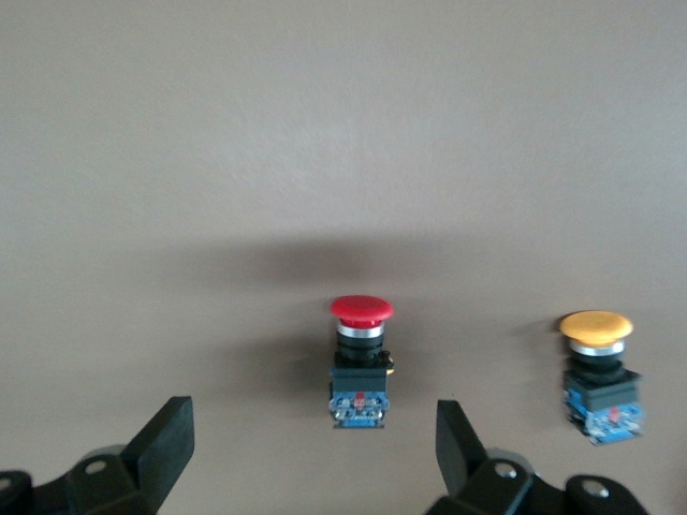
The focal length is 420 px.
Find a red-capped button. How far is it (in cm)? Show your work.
Location: (359, 311)
Opposite edges: (331, 311), (393, 311)
Span in pixels = 393 - 331 = 62 px
Actual span ≈ 4.0 cm
Distance = focal length · actual span / span in pixels = 420 · 4.0 / 62 = 27.1 cm
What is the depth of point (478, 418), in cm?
29.1
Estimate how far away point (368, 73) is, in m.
0.255
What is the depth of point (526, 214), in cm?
27.2
